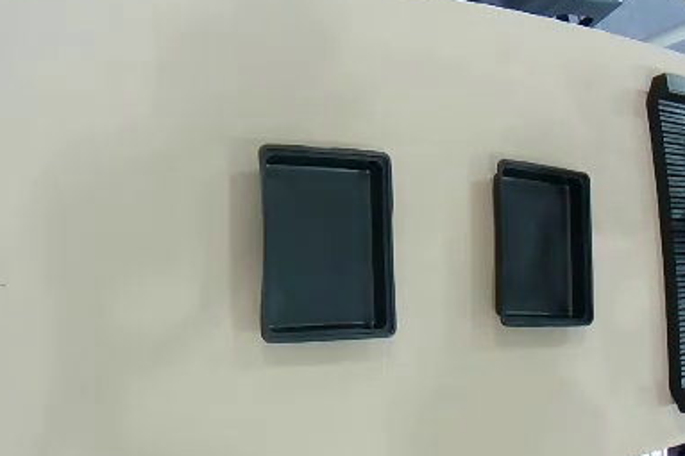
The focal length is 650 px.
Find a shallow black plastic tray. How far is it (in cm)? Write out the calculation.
Pixel: (328, 197)
Edge pixels: (266, 244), (391, 242)
Size in pixels = √((391 − 266)² + (244 − 242)²) = 125 px
True size ≈ 12.7 cm
Distance = focal length × true size / size in pixels = 650 × 12.7 / 125 = 66.0 cm
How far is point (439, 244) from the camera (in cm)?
70.6
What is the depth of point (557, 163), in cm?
77.2
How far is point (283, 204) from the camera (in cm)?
63.4
